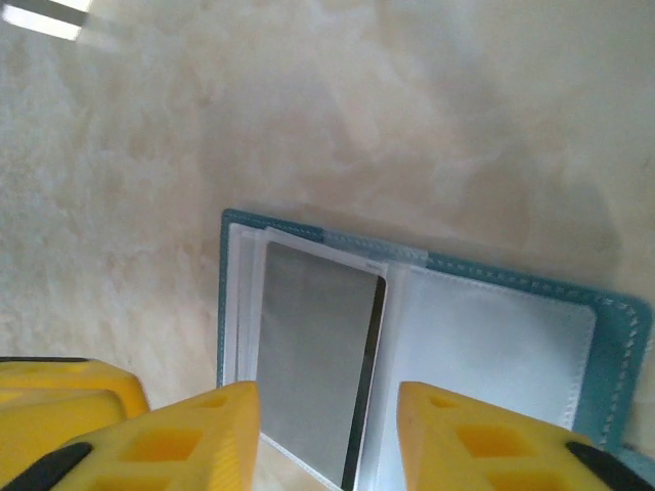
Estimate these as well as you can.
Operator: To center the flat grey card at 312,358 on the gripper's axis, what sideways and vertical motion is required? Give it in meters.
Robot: 0.006 meters left, then 0.034 meters down
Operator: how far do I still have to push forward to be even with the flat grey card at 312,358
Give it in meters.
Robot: approximately 0.055 meters
